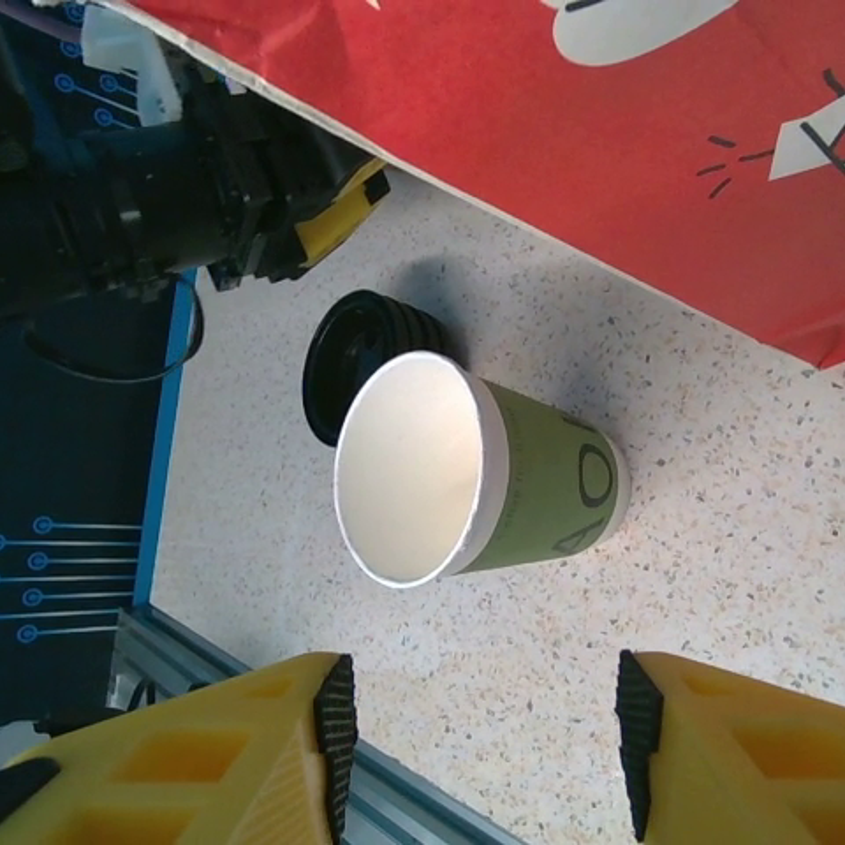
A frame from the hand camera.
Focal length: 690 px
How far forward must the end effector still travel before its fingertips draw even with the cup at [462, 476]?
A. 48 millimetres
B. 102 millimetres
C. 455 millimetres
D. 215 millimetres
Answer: D
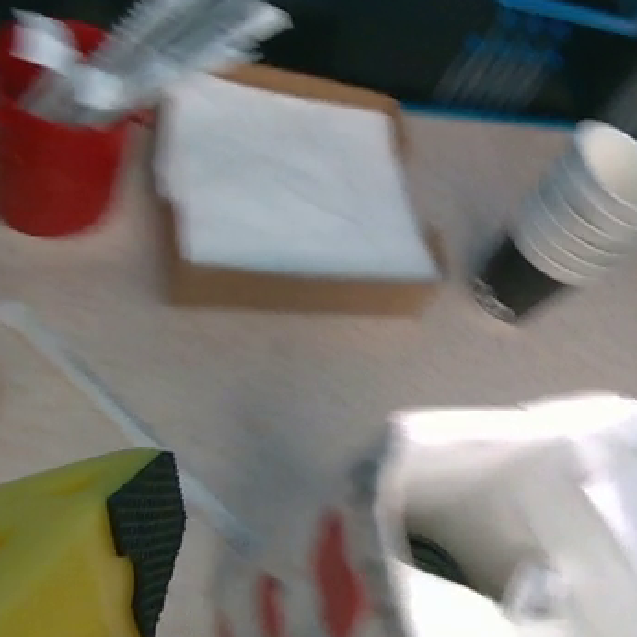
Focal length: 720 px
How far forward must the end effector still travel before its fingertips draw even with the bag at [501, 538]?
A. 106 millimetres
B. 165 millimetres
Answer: B
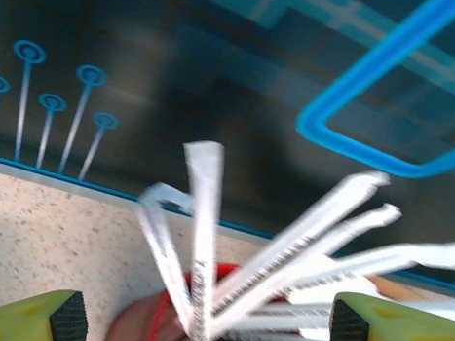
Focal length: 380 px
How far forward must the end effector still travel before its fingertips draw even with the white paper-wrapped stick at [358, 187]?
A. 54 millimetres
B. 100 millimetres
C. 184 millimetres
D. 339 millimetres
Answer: B
